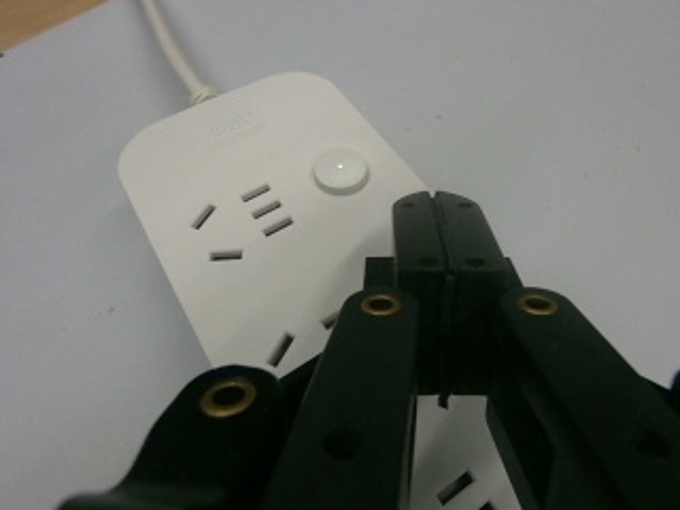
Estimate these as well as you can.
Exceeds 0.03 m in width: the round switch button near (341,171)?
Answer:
No.
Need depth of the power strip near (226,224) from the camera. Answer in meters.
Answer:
0.117 m from the camera.
